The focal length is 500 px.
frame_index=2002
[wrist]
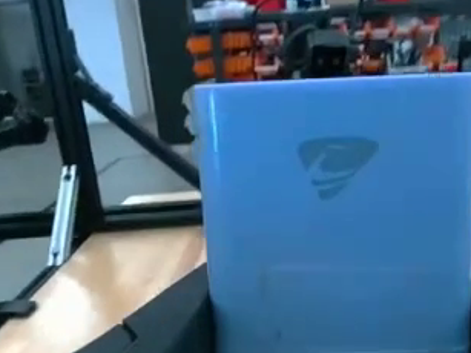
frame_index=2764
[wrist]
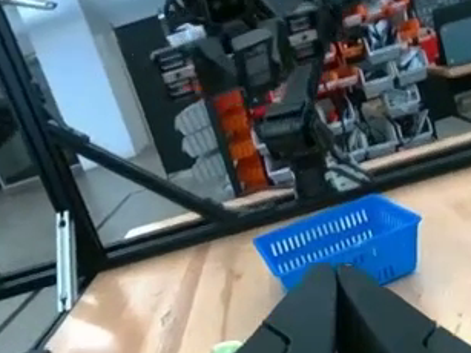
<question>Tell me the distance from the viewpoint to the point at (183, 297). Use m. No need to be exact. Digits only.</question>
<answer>0.6</answer>
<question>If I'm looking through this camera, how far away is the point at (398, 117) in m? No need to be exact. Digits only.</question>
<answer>2.2</answer>
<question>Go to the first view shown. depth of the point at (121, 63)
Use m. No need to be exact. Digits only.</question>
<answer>4.8</answer>
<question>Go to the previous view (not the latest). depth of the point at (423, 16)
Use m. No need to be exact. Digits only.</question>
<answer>2.1</answer>
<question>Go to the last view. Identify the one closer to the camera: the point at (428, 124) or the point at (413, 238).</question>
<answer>point at (413, 238)</answer>
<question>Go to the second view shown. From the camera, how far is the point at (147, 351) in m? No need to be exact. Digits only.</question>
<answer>0.5</answer>
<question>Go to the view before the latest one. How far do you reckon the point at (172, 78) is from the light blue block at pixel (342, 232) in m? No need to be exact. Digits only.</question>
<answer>3.7</answer>
